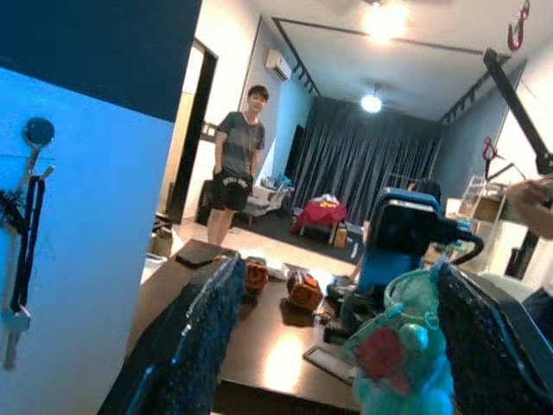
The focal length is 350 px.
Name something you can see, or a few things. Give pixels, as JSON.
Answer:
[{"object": "person", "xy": [233, 164]}]

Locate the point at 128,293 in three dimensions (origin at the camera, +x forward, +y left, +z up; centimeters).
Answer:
(39.4, 17.4, -9.9)

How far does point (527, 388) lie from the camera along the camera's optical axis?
0.220 ft

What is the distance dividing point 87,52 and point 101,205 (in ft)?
0.429

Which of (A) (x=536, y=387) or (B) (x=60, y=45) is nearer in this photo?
(A) (x=536, y=387)

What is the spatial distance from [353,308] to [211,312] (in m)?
0.197

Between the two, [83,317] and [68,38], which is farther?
[83,317]

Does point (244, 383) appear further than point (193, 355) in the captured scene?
Yes

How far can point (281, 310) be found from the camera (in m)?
0.841

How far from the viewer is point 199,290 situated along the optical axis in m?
0.086

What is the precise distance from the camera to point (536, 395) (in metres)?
0.066

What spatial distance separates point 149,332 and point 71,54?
26.0cm

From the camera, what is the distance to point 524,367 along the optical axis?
6.8 centimetres

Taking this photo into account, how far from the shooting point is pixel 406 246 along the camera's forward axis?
0.266m

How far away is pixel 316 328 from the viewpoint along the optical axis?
2.591 ft

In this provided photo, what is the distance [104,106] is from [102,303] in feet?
0.640

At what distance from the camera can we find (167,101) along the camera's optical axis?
1.244 ft

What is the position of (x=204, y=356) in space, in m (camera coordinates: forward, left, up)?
(0.081, 0.018, -0.035)
